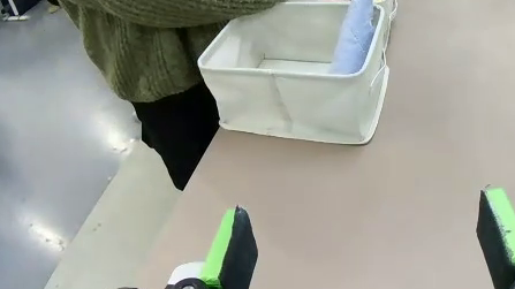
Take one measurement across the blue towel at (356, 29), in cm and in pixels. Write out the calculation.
Physical span ≈ 5.1 cm
Endpoints: (343, 26), (372, 34)
Apparent span = √((372 - 343)² + (34 - 26)²) = 30 px
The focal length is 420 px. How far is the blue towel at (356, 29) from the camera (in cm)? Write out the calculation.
Depth = focal length · physical span / apparent span = 420 · 5.1 / 30 = 71.4 cm
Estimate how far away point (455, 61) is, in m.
0.807
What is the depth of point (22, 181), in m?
1.920
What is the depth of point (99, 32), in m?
0.704
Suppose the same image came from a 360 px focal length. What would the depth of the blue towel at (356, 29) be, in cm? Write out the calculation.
Depth = focal length · physical span / apparent span = 360 · 5.1 / 30 = 61.2 cm
